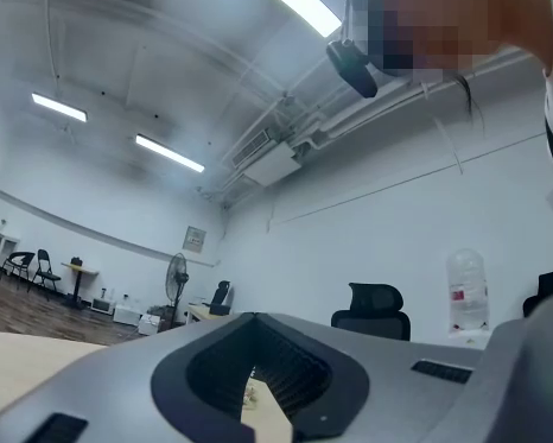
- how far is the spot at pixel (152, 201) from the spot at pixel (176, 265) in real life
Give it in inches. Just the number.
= 72.9
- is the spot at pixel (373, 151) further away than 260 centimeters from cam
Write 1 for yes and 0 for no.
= 0
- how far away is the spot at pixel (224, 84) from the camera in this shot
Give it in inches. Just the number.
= 81.5
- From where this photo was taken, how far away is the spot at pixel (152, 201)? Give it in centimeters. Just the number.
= 350.9
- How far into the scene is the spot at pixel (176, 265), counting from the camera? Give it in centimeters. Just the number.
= 269.2
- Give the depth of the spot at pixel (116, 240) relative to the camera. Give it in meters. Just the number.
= 2.906
